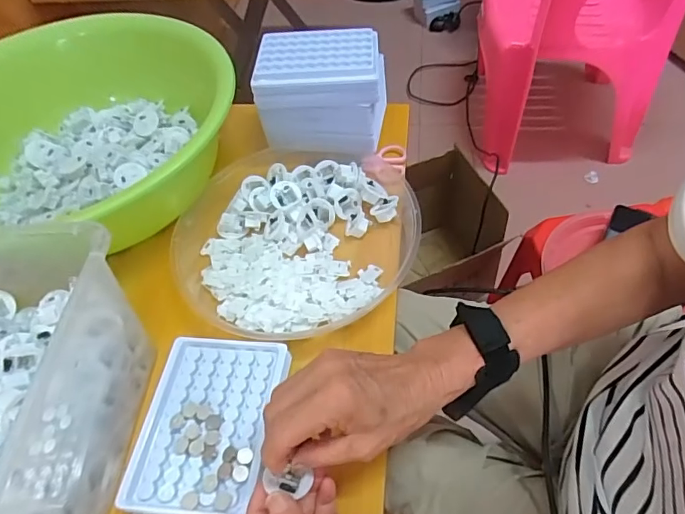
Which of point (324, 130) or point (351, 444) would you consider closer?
point (351, 444)

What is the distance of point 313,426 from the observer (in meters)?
0.291

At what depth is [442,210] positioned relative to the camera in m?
1.073

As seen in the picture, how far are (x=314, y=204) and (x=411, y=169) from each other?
446mm

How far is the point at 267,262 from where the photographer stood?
0.488m

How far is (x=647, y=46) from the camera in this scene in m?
0.989

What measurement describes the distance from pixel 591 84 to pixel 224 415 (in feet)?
4.453

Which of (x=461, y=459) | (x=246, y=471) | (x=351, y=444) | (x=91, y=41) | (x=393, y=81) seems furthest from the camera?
(x=393, y=81)

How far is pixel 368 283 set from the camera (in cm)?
46.6

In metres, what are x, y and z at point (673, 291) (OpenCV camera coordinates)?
(0.245, 0.026, 0.336)

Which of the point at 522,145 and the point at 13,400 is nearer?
the point at 13,400

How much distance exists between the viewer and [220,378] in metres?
0.411

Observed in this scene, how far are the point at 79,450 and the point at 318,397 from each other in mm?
189

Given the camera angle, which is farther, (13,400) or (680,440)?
(13,400)

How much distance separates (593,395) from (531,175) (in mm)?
915

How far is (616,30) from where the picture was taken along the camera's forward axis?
0.946m

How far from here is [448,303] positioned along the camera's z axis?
0.497 meters

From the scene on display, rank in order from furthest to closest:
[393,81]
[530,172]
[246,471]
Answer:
1. [393,81]
2. [530,172]
3. [246,471]

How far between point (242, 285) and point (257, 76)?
20.9 cm

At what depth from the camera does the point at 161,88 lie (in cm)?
62.3

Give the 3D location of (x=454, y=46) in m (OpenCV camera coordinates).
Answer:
(0.373, -0.697, 1.577)

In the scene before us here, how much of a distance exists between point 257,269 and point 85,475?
209 millimetres

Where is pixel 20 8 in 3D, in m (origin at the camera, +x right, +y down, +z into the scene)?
(-0.528, -0.414, 0.870)
